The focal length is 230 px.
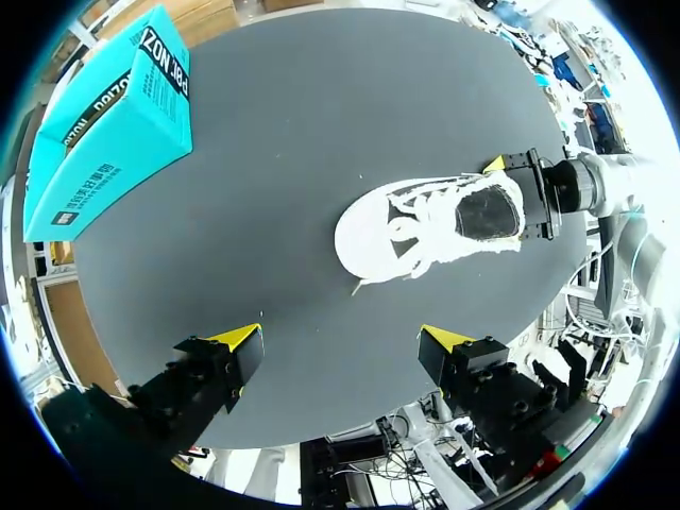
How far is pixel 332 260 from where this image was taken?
0.25 metres

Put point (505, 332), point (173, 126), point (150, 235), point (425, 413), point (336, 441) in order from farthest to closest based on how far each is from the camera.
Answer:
1. point (425, 413)
2. point (336, 441)
3. point (505, 332)
4. point (150, 235)
5. point (173, 126)

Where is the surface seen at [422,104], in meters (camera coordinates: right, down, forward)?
(0.114, -0.207, 0.258)

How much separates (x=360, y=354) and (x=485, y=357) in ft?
0.73

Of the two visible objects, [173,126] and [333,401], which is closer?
[173,126]

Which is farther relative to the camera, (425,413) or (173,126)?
(425,413)

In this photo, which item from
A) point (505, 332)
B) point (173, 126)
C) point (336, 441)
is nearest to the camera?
point (173, 126)

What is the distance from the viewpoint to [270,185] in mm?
238

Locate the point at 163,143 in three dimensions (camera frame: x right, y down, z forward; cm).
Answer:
(-20.1, -11.9, 17.1)

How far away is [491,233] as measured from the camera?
0.17m

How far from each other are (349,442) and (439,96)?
122.6 centimetres

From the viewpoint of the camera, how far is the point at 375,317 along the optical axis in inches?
10.26

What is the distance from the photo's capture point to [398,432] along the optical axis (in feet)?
2.74

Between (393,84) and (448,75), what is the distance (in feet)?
0.41

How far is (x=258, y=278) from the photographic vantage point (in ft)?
0.79

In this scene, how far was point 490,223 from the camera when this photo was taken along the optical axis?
175mm

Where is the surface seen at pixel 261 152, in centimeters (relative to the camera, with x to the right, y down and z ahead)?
(-9.4, -11.4, 23.4)

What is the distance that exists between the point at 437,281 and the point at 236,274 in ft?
0.81

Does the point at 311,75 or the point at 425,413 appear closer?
the point at 311,75

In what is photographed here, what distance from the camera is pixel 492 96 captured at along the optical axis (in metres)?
0.28

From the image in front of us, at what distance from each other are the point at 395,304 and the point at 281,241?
6.08 inches

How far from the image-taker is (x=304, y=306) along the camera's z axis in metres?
0.25

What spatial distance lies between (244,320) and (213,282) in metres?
0.06
